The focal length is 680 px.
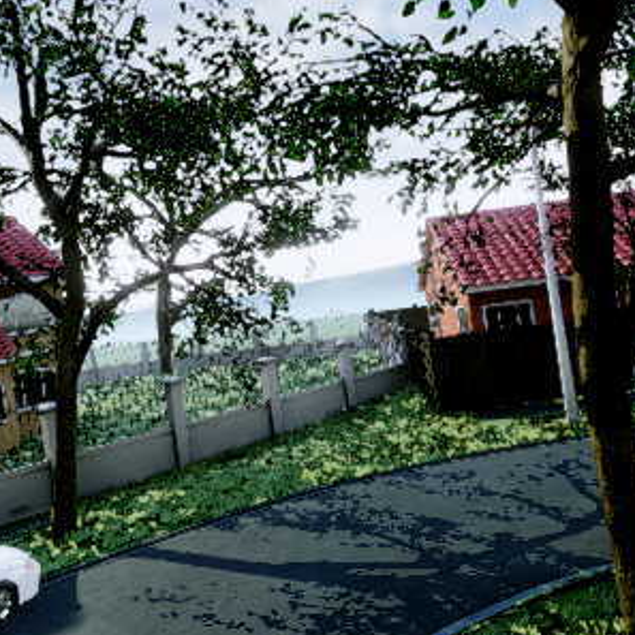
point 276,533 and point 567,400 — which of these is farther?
point 567,400

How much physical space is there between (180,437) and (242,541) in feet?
22.5

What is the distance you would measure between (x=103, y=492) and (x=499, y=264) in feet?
58.0

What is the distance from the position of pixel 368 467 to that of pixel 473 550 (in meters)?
5.53

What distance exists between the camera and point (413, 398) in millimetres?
24768

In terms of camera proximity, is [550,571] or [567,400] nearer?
[550,571]

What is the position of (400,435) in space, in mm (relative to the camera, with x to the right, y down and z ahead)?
(2405, 3356, 20667)

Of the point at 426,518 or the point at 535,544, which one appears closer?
the point at 535,544

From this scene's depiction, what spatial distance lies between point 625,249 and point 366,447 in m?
15.4

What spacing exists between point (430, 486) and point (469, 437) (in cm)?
394

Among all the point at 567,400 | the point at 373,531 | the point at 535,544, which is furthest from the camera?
the point at 567,400

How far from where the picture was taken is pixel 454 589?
10619mm

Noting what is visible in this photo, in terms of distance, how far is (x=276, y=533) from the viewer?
45.4 ft

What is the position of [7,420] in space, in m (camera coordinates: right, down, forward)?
(-11.10, 3.56, 24.38)

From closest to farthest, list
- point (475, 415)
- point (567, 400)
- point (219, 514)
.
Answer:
point (219, 514) → point (567, 400) → point (475, 415)

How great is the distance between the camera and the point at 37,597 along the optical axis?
12130 millimetres

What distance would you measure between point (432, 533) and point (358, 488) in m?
3.50

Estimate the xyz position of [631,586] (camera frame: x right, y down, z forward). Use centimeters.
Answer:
(336, 285, 782)

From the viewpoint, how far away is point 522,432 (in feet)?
62.3

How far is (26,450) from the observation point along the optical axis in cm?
2471

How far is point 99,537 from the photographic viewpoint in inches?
573

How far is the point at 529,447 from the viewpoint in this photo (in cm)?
1789

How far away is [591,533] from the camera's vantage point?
12045 mm
